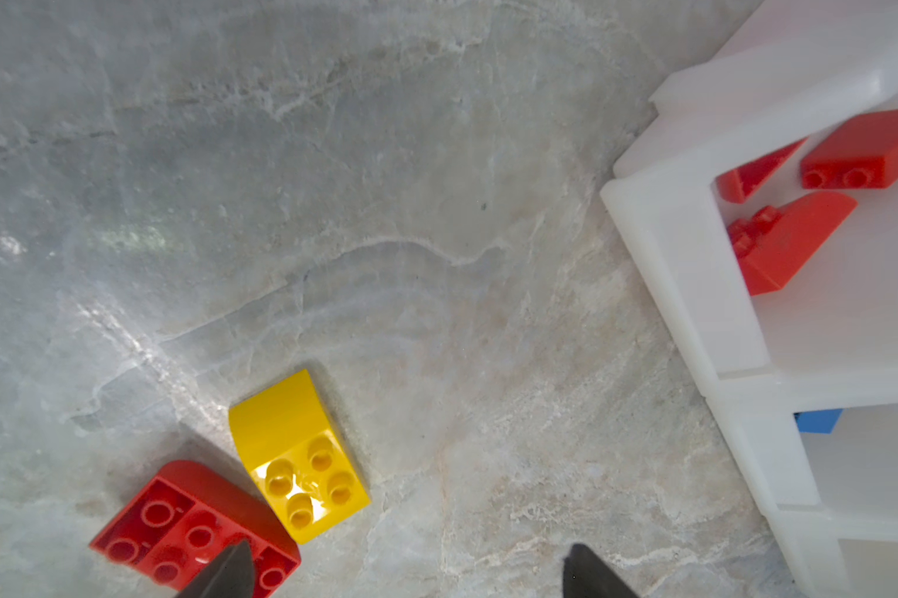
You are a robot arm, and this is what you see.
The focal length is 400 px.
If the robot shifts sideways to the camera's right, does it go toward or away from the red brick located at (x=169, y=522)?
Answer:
away from
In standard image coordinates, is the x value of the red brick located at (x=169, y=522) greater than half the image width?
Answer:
no
